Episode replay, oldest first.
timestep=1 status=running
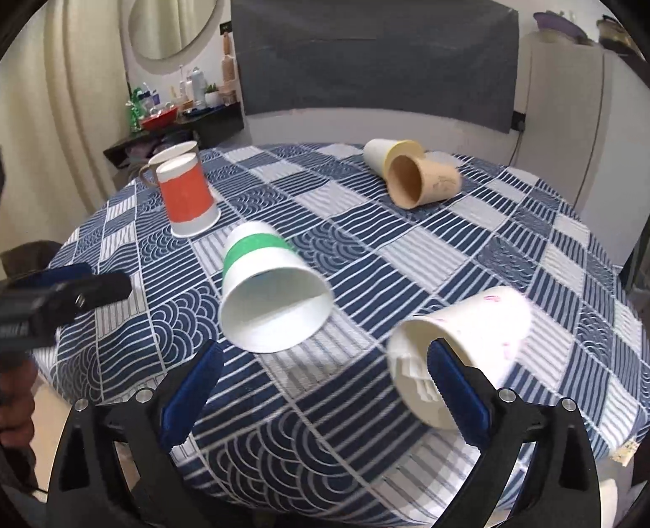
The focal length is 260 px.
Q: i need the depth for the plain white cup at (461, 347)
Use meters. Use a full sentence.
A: Along the camera's viewing axis, the plain white cup at (461, 347) is 0.099 metres out.
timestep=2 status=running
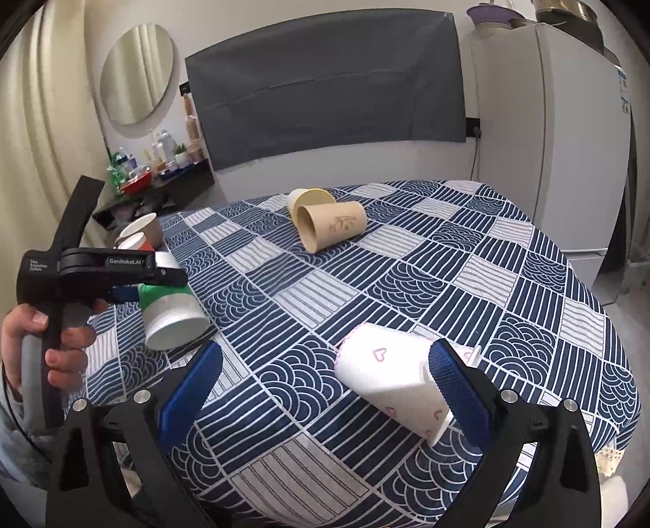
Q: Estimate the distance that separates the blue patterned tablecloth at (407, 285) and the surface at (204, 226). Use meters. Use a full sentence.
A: In the real scene, the blue patterned tablecloth at (407, 285) and the surface at (204, 226) are separated by 0.455 metres, point to point.
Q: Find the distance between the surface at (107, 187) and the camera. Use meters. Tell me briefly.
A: The scene depth at the surface at (107, 187) is 1.014 metres.
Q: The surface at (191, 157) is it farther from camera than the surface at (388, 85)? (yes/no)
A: yes
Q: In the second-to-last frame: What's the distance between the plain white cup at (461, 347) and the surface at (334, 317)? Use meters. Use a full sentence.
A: The direct distance between the plain white cup at (461, 347) and the surface at (334, 317) works out to 0.116 metres.
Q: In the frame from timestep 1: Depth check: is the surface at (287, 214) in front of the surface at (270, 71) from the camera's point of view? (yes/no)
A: yes
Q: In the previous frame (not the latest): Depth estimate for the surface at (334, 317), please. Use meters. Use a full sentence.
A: Measured from the camera, the surface at (334, 317) is 0.202 metres away.
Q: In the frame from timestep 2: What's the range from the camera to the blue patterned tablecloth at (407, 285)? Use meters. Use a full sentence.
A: The distance between the lens and the blue patterned tablecloth at (407, 285) is 0.291 metres.
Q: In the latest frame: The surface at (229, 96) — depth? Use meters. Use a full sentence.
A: The camera sees the surface at (229, 96) at a depth of 0.891 metres.
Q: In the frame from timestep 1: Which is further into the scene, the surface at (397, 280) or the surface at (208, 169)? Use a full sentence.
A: Of the surface at (397, 280) and the surface at (208, 169), the one farther from the camera is the surface at (208, 169).
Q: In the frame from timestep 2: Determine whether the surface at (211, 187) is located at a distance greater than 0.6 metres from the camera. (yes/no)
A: yes
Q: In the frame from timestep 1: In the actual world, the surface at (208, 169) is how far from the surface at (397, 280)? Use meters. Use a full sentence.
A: Taking depth into account, the surface at (208, 169) and the surface at (397, 280) are 0.440 metres apart.
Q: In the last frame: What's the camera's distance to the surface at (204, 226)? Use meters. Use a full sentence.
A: The distance between the camera and the surface at (204, 226) comes out to 0.534 metres.
